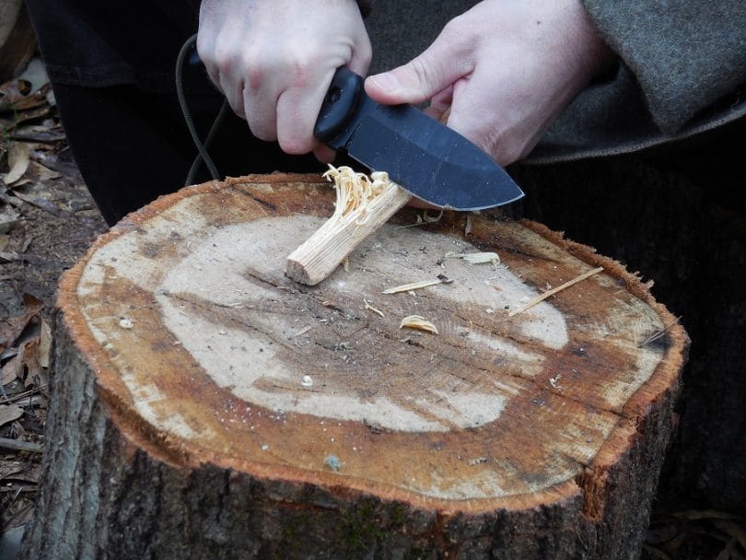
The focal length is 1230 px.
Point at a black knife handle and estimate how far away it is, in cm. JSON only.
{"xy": [338, 104], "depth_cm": 81.3}
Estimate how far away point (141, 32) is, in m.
1.071
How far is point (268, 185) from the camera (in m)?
0.850
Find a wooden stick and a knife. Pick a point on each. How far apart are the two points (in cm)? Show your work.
Wooden stick: at (342, 238), depth ≈ 77.7 cm
Knife: at (412, 148), depth ≈ 80.5 cm
Offset across the image ≈ 7.5 cm
Depth offset = 80.5 - 77.7 = 2.8 cm
Total distance = √(offset across the image² + depth offset²) = √(7.5² + 2.8²) = 8.0 cm
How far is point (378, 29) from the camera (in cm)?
101.5
